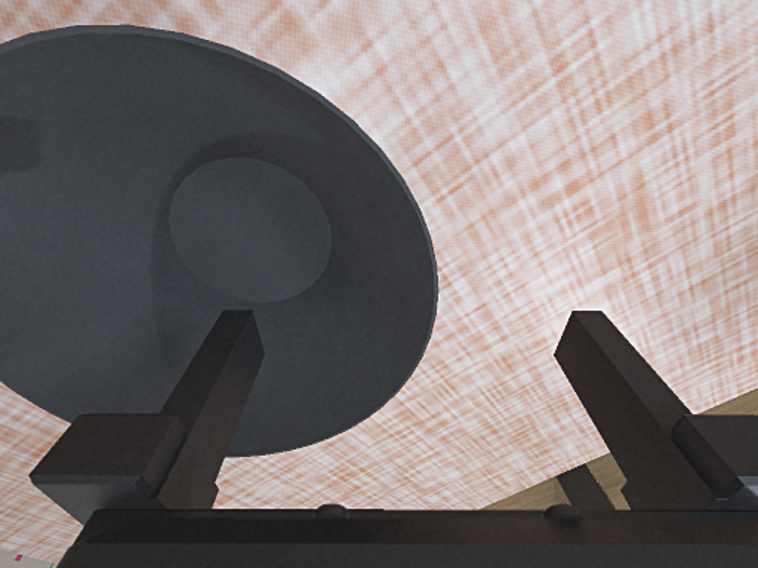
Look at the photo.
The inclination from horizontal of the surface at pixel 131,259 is 60°.
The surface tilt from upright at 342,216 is 30°.
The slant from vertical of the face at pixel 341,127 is 27°.
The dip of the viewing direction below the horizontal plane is 58°.
